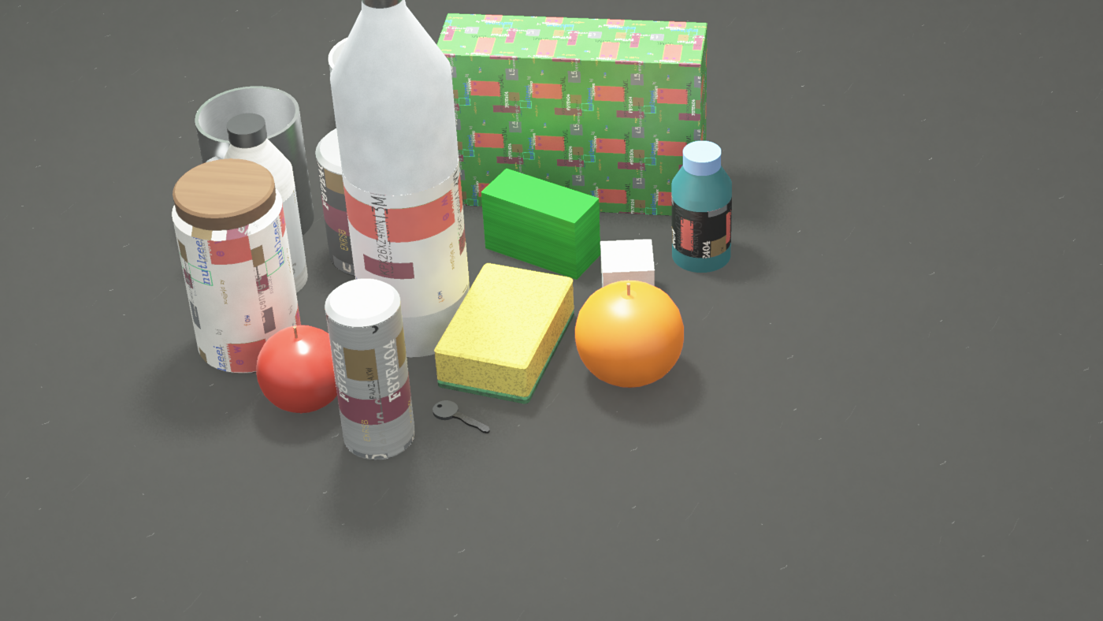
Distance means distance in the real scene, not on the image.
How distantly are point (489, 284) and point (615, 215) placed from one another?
0.175m

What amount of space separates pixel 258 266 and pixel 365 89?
6.64 inches

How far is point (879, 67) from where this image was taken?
1.884 meters

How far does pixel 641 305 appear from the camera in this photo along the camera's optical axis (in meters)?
1.504

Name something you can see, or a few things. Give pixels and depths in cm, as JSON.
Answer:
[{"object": "key", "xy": [452, 412], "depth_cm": 152.7}, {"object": "bottle", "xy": [701, 210], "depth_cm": 161.4}]

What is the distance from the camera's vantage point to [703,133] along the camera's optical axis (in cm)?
169.4

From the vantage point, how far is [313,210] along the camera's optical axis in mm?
1742

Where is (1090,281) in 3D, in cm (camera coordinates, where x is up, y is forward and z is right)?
(2.3, 162.3, 43.2)

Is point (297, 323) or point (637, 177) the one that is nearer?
point (297, 323)

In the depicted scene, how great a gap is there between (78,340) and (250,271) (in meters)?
0.193

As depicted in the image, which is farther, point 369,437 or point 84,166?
point 84,166

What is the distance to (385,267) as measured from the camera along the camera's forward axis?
60.31 inches

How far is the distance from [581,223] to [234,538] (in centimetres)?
39.0

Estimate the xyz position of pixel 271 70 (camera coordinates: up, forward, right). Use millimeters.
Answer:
(227, 1923, -265)

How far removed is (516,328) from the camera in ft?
5.076

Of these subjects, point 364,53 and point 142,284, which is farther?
point 142,284

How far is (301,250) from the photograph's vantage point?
164.3 cm

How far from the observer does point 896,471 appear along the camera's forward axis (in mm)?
1462
